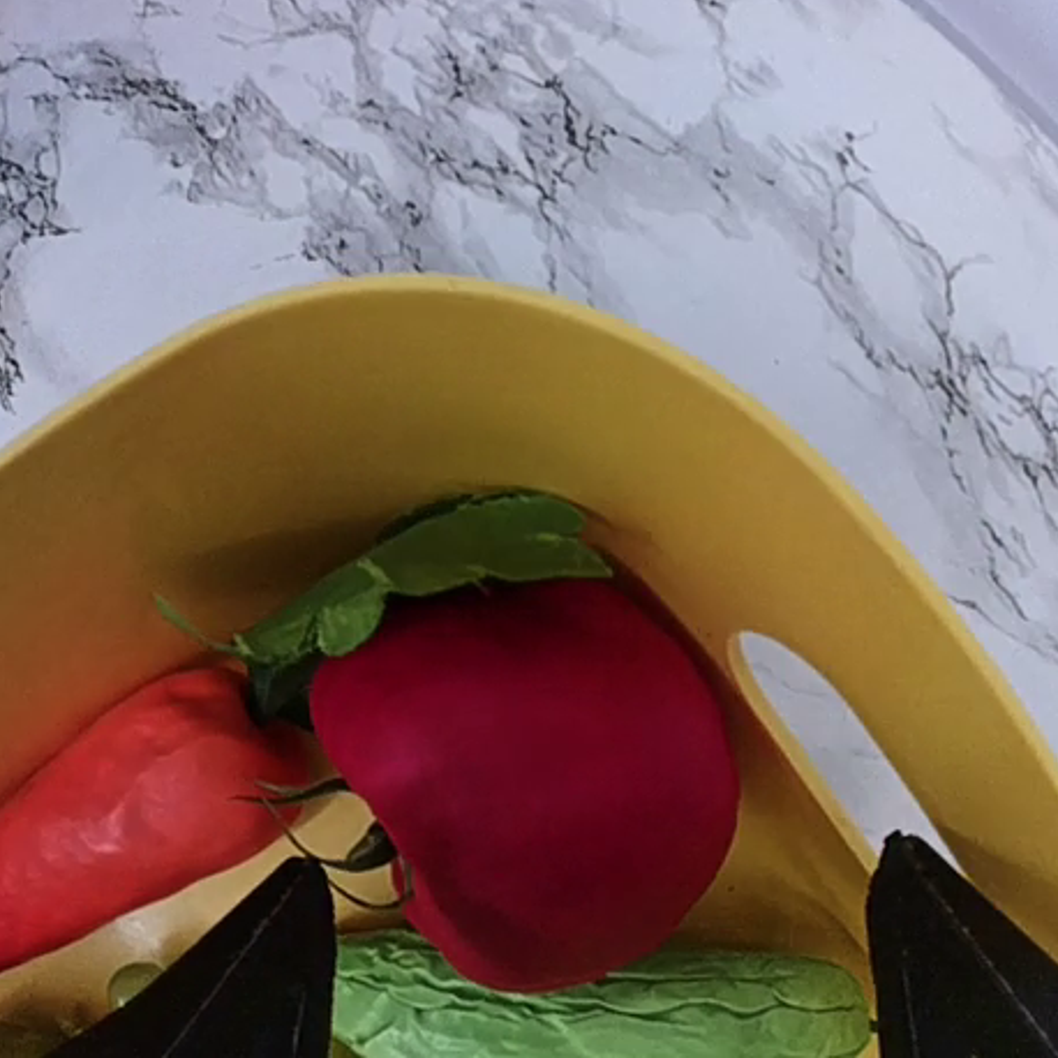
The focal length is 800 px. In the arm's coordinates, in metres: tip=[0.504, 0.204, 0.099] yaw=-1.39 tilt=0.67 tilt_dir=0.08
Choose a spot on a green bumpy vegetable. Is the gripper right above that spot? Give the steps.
Green bumpy vegetable: at (403, 1006)
Spot straight below the gripper: (585, 870)
Offset right in the image ≈ -0.035 m
Offset up in the image ≈ -0.039 m
Image right, in the arm's axes = (cos(yaw), sin(yaw)) = (cos(-1.39), sin(-1.39)) = (0.180, -0.984)
Image up, in the arm's axes = (-sin(yaw), cos(yaw)) = (0.984, 0.180)
Move = offset right × image right + offset up × image up = -0.035 × (0.180, -0.984) + (-0.039) × (0.984, 0.180) = (-0.045, 0.027) m
New position = tip + move = (0.504, 0.204) + (-0.045, 0.027) = (0.459, 0.231) m
Length of the move = √((-0.045)² + 0.027²) = 0.052 m
Lined up (within 0.02 m)? 0.052 ≥ 0.02, so no
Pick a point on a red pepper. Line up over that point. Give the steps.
Red pepper: at (130, 816)
Spot straight below the gripper: (585, 870)
Offset right in the image ≈ -0.088 m
Offset up in the image ≈ -0.001 m
Image right, in the arm's axes = (cos(yaw), sin(yaw)) = (cos(-1.39), sin(-1.39)) = (0.180, -0.984)
Image up, in the arm's axes = (-sin(yaw), cos(yaw)) = (0.984, 0.180)
Move = offset right × image right + offset up × image up = -0.088 × (0.180, -0.984) + (-0.001) × (0.984, 0.180) = (-0.017, 0.086) m
New position = tip + move = (0.504, 0.204) + (-0.017, 0.086) = (0.487, 0.290) m
Length of the move = √((-0.017)² + 0.086²) = 0.088 m
Lined up before moving (within 0.02 m)? 0.088 ≥ 0.02, so no
